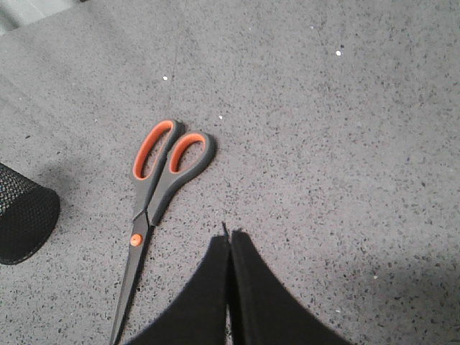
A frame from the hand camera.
(1) teleop check: sideways distance from claw to the scissors at (154, 187) (mm)?
Solution: 66 mm to the left
(2) Along the approach axis only, how far from the fingertips to the scissors at (154, 187) (mm)?
Solution: about 185 mm
